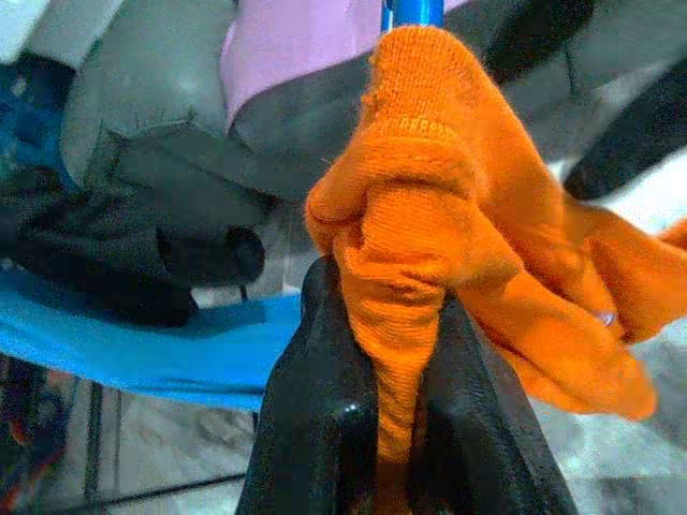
Is the spot at pixel (x=166, y=86) less than 330 millimetres from the camera? Return a boolean.
false

Need depth of the spot at pixel (x=284, y=102) from the camera. (in millimetres) Use a full sentence.
Judging by eye, the spot at pixel (x=284, y=102) is 684 millimetres from the camera.

When you look at this picture and think about how far things are from the camera, which would you say is nearer, the spot at pixel (x=313, y=79) or the spot at pixel (x=366, y=269)? Use a full sentence.
Between the spot at pixel (x=313, y=79) and the spot at pixel (x=366, y=269), the one more in the foreground is the spot at pixel (x=366, y=269).

What's the depth to the spot at pixel (x=59, y=24) (millimetres)? Use a full sentence.
Relative to the camera, the spot at pixel (x=59, y=24) sits at a depth of 816 millimetres.

